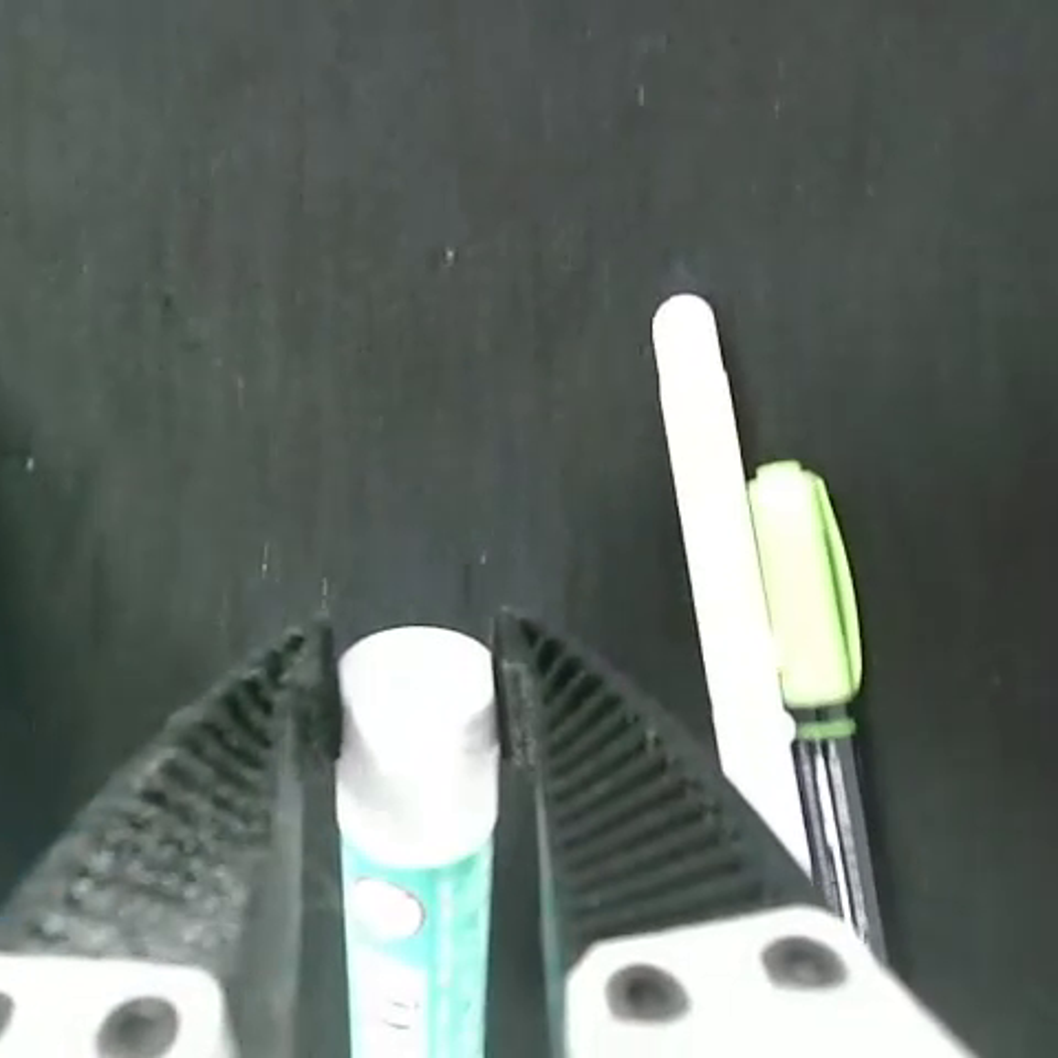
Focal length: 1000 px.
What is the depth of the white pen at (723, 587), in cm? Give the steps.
Actual size: about 1.2 cm
Endpoints: (693, 592), (760, 581)
Size in pixels = sqrt((760 - 693)^2 + (592 - 581)^2) = 68 px
Distance from the camera = focal length * actual size / size in pixels = 1000 * 1.2 / 68 = 17.6 cm
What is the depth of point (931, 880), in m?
0.18
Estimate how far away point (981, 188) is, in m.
0.19
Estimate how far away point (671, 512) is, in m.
0.19
